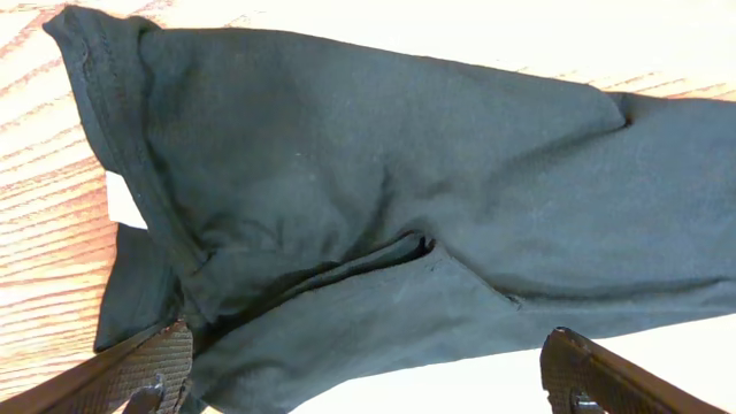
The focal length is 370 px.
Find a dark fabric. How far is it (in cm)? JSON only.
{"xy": [409, 207], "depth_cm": 21.0}
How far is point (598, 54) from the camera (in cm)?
22.2
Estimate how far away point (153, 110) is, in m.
0.174
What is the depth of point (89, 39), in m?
0.161
